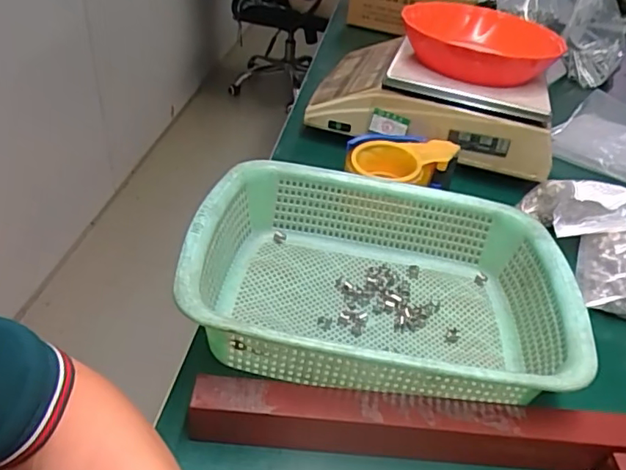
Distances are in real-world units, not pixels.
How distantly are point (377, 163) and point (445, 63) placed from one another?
0.530 ft

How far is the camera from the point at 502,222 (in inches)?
19.49

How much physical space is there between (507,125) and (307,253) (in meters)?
0.307

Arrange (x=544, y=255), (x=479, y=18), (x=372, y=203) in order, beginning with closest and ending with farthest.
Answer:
(x=544, y=255) → (x=372, y=203) → (x=479, y=18)

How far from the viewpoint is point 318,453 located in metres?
0.364

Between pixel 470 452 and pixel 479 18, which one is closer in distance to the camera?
pixel 470 452

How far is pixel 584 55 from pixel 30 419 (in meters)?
1.105

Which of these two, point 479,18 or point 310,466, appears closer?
point 310,466

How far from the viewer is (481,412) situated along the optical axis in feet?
1.181

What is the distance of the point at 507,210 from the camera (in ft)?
1.617

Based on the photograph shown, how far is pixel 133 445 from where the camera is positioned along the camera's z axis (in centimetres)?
29.7

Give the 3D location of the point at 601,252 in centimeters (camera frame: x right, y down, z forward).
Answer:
(30.8, 1.9, 55.6)

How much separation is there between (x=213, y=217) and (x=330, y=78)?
1.315 feet

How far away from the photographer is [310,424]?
1.142 feet

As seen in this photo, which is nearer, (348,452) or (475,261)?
(348,452)

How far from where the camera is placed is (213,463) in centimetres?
35.3

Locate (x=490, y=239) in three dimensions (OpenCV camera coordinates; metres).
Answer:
(0.172, 0.005, 0.509)

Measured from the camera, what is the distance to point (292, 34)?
7.944ft

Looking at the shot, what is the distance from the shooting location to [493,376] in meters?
0.330

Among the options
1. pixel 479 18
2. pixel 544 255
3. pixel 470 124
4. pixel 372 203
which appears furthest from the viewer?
pixel 479 18

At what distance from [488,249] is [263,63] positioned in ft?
7.619

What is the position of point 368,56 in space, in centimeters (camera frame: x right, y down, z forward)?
(8.5, -26.9, 80.6)

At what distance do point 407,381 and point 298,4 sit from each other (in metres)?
2.347
